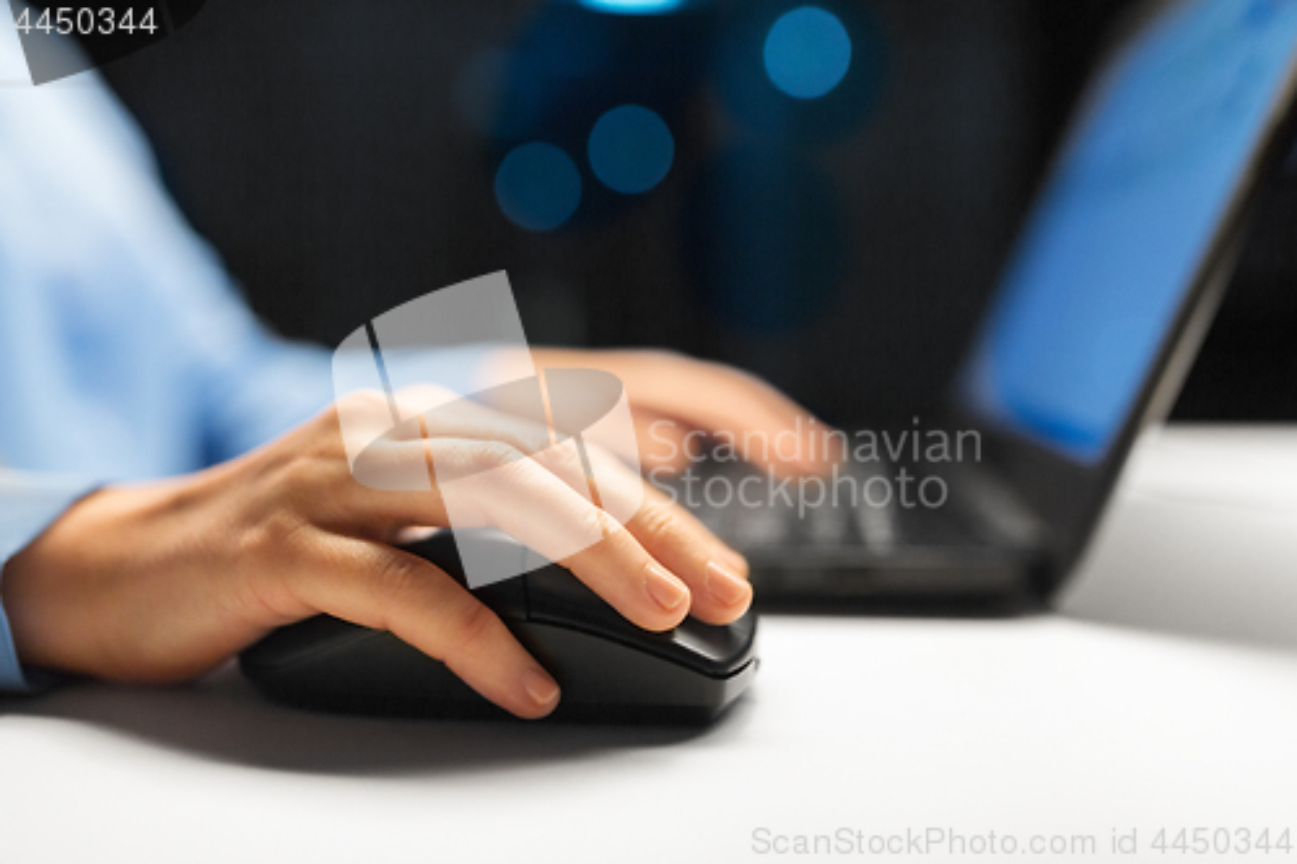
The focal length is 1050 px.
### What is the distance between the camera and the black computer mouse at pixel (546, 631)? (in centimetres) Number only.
20.5

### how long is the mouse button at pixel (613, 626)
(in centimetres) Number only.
4.5

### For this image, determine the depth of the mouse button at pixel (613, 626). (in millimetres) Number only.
203

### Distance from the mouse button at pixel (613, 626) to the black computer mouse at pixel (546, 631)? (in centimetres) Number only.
1.4

